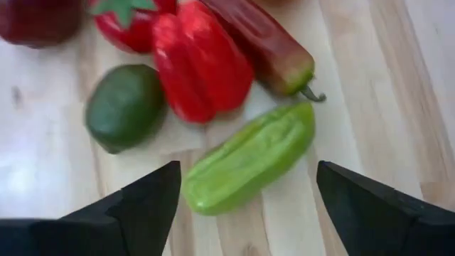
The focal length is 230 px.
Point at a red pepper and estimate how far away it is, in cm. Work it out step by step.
Pixel: (200, 65)
Endpoints: (171, 14), (224, 110)
Size in pixels = sqrt((224 - 171)^2 + (110 - 14)^2) = 110 px
True size ≈ 7.5 cm
Distance = focal length * true size / size in pixels = 230 * 7.5 / 110 = 15.7 cm
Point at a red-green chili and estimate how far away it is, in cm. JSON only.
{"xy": [266, 45], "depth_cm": 17.7}
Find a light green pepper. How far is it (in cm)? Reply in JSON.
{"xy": [249, 160], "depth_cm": 16.1}
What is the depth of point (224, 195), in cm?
16.1
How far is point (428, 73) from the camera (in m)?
0.205
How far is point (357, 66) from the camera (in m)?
0.209
